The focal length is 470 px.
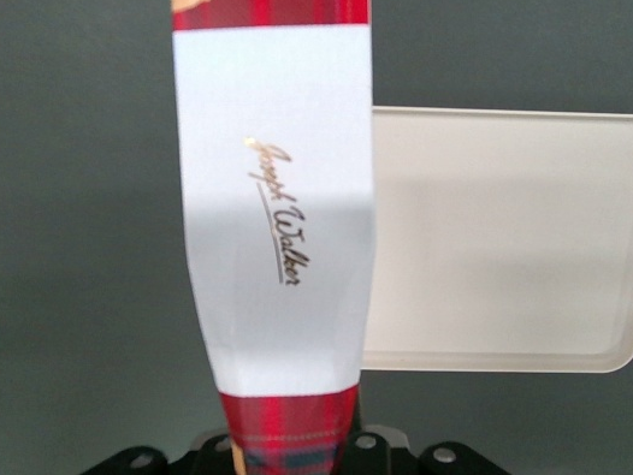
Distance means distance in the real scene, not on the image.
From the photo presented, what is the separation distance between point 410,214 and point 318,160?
0.383 meters

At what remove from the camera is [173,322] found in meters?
0.497

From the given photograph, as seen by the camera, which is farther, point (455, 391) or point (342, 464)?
point (455, 391)

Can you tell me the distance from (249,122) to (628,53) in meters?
0.465

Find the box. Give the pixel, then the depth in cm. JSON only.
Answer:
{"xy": [277, 214], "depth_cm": 8.9}

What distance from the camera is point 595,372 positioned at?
19.34 inches

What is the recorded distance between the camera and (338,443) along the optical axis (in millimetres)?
96

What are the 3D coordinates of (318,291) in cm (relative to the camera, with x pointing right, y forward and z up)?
(0.0, 9.2, -1.1)

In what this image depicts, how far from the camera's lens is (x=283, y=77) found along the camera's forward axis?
8.4 centimetres

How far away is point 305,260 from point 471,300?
1.397ft

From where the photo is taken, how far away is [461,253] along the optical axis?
467 millimetres

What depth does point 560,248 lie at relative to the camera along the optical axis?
460 millimetres

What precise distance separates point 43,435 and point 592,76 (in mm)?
688

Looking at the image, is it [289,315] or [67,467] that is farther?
[67,467]

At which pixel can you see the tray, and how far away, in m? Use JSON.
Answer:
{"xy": [514, 244], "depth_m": 0.462}

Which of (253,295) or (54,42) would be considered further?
(54,42)

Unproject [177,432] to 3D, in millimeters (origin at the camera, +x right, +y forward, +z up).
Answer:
(-157, 530, -222)

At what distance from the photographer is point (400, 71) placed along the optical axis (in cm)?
42.8

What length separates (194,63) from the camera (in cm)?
8.4
